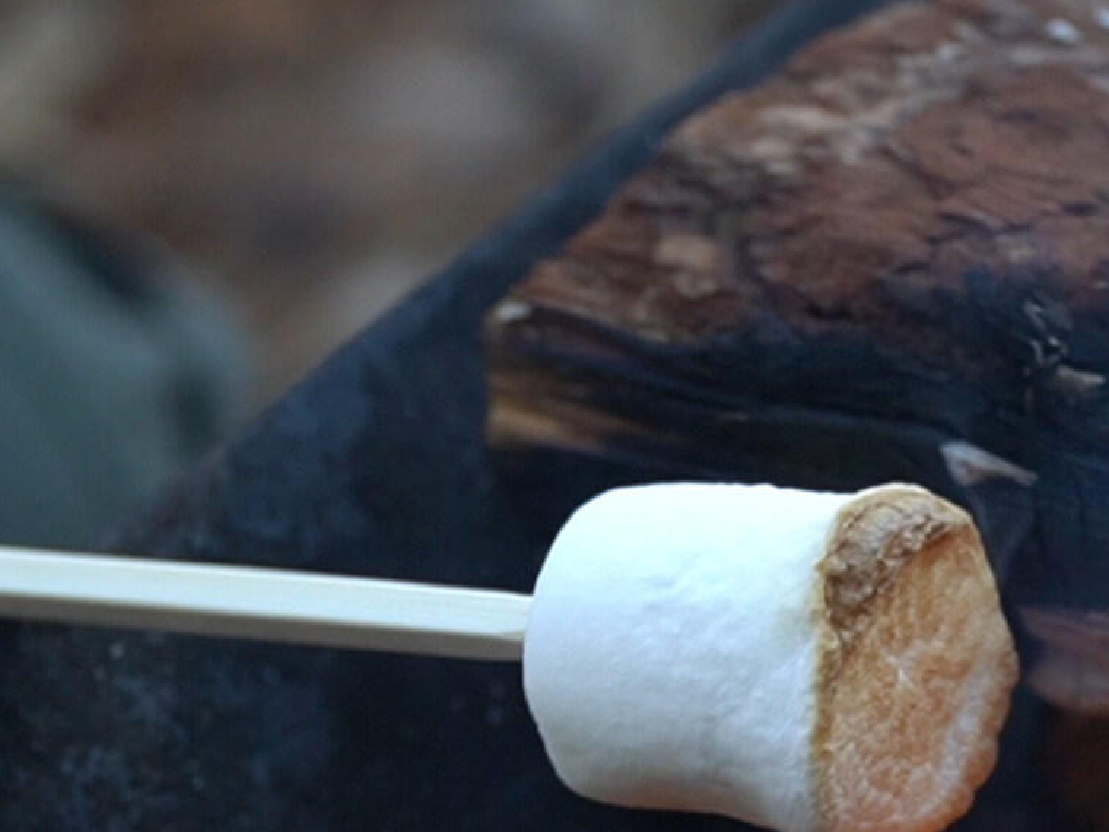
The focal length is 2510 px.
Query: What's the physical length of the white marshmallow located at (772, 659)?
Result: roughly 1.3 inches
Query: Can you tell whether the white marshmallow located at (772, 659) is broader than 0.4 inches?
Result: yes
